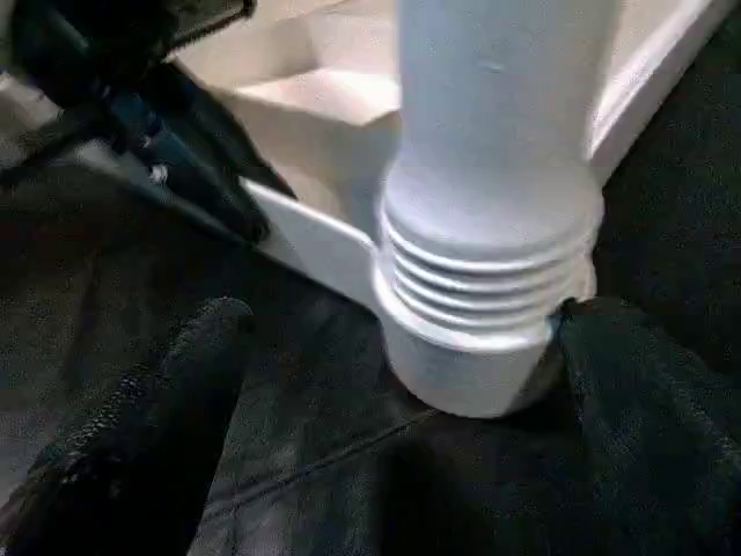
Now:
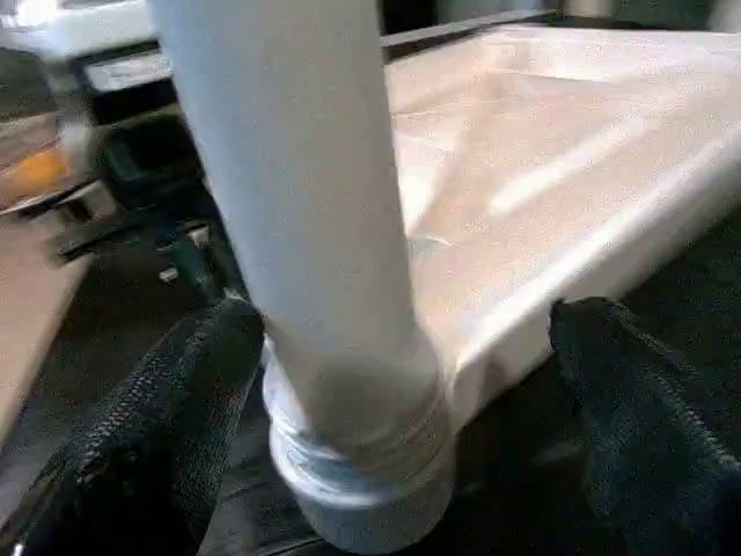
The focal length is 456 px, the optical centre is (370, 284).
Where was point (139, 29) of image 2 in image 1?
out of view
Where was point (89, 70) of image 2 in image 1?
out of view
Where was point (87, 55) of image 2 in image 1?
out of view
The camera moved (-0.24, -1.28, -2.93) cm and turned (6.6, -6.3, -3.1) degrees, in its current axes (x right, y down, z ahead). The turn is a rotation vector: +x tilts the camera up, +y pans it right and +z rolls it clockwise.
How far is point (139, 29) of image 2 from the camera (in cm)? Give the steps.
In image 1: out of view, so can't triangulate
Depth by eye: about 15.7 cm
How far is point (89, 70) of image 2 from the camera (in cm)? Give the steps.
In image 1: out of view, so can't triangulate
Depth by eye: about 16.0 cm
